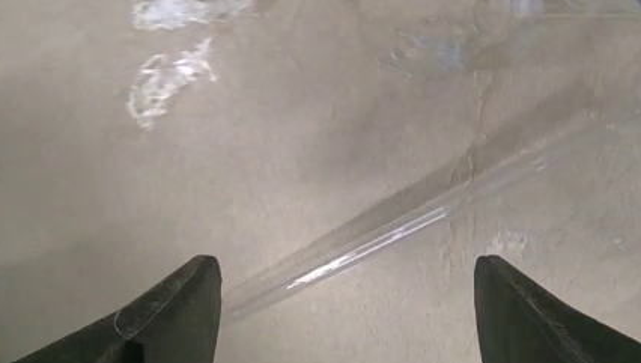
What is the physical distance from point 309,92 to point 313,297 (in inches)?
2.59

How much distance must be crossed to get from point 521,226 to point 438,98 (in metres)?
0.05

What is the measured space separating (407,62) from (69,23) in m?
0.10

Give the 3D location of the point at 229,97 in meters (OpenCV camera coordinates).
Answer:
(-0.026, -0.024, 0.191)

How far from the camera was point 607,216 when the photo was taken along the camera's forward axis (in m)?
0.19

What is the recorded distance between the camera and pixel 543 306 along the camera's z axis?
0.11m

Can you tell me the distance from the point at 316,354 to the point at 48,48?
12.4cm

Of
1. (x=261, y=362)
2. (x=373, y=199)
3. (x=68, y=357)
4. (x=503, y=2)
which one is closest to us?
(x=68, y=357)

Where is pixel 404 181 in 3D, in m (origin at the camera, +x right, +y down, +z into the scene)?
(0.025, 0.000, 0.193)

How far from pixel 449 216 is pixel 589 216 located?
41mm

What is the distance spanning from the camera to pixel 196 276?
12.8cm

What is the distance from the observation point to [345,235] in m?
0.20

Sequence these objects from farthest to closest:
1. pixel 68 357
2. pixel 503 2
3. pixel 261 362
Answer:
pixel 261 362 → pixel 503 2 → pixel 68 357

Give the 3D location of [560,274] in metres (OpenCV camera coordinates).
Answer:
(0.074, 0.029, 0.197)

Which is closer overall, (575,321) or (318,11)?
(575,321)

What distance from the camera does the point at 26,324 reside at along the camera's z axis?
0.734ft

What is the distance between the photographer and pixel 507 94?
181 mm

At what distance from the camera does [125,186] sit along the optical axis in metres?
0.20

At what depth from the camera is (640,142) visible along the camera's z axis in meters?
0.18

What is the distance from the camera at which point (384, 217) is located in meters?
0.20

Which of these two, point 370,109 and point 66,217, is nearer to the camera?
point 370,109

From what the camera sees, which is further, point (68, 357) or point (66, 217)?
point (66, 217)

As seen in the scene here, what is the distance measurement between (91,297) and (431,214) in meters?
0.11
